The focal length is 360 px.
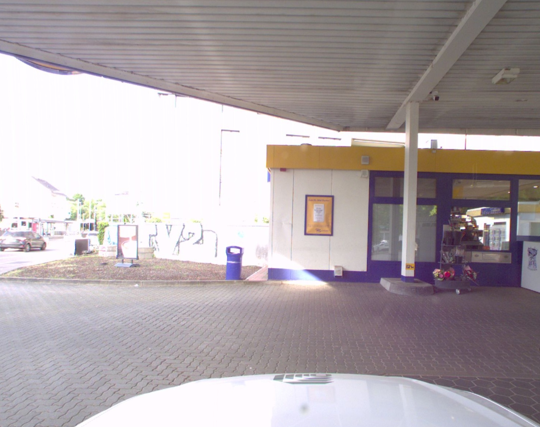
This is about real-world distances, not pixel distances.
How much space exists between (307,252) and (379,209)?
7.26 ft

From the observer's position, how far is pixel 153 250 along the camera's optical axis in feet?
63.3

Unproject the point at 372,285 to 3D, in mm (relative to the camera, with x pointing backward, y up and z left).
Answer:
(-8653, -1785, -2600)

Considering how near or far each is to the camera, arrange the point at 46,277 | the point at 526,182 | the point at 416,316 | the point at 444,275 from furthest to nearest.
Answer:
the point at 46,277
the point at 526,182
the point at 444,275
the point at 416,316

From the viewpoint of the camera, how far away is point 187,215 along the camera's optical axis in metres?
39.9

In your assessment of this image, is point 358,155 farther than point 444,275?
Yes

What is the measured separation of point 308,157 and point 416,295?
4.34 m

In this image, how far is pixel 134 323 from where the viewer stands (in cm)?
594

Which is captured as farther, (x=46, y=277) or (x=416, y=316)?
(x=46, y=277)

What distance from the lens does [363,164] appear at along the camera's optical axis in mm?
9055

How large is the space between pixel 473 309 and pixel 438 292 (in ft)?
4.96

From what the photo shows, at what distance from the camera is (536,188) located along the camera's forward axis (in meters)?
10.6

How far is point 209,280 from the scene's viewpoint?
31.3ft

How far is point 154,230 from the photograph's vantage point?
19374 millimetres

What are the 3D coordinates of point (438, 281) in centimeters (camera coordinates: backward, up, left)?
(-781, -155, -389)

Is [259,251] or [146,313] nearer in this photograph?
[146,313]

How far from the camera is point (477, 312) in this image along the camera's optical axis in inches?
242

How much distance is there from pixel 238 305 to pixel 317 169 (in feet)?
13.9

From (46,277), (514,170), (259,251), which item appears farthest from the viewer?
(259,251)

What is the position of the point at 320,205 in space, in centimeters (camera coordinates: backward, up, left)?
(-927, 19, -136)

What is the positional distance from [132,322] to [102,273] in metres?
6.03

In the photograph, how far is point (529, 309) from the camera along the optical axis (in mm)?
6279

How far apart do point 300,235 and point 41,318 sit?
5.74m
